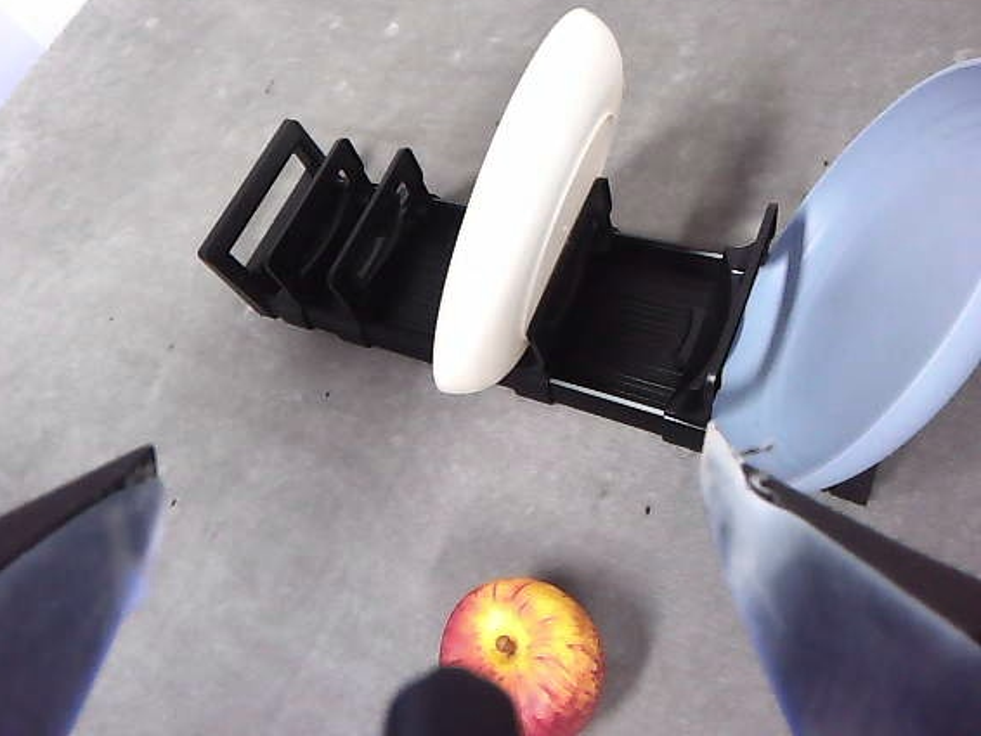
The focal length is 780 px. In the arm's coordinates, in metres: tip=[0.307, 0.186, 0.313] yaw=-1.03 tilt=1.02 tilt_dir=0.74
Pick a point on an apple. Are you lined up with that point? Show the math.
Apple: pixel (517, 631)
Going straight down, the gripper lands at: (625, 726)
Gap right in the picture ~ -0.037 m
Gap up in the picture ~ 0.030 m
Picture right, in the arm's axes = (cos(yaw), sin(yaw)) = (cos(-1.03), sin(-1.03)) = (0.515, -0.857)
Picture up, in the arm's axes = (-sin(yaw), cos(yaw)) = (0.857, 0.515)
Move = gap right * picture right + gap up * picture up = -0.037 * (0.515, -0.857) + 0.030 * (0.857, 0.515) = (0.007, 0.047) m
New position = tip + move = (0.307, 0.186) + (0.007, 0.047) = (0.314, 0.233) m
Length of the move = sqrt(0.007**2 + 0.047**2) = 0.048 m
Lined up (within 0.02 m)? 0.048 >= 0.02, so no
